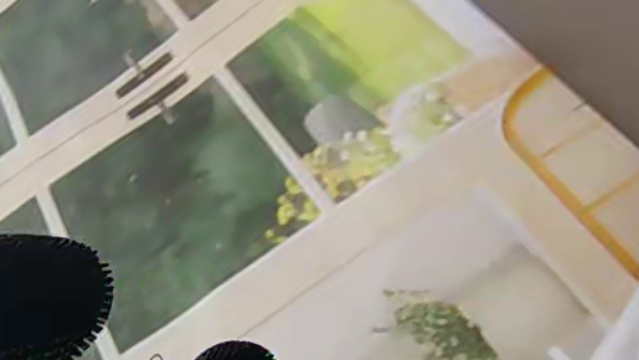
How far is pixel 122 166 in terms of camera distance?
622 millimetres

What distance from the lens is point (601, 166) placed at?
523 millimetres

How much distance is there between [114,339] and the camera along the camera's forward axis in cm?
54.2

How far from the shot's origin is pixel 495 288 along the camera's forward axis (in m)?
0.493

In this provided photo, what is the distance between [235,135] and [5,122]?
27.9 cm

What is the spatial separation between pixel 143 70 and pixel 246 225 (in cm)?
22.3

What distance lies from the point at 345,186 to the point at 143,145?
20.5 cm

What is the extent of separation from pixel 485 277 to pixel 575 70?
0.578 ft

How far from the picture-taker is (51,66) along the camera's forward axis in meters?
0.721

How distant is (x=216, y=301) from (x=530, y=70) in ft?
1.039

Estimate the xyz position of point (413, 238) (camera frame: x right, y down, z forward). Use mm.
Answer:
(70, 45, 521)

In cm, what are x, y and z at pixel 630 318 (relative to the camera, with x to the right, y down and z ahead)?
(20.8, 9.3, 46.9)

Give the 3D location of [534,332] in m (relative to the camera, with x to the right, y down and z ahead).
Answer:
(0.146, 0.104, 0.475)

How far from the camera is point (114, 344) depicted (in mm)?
539

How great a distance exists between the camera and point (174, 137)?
0.623m

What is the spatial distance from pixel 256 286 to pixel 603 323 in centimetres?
24.9

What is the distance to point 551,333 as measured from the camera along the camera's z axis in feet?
1.552

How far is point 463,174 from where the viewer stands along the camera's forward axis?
0.538 metres
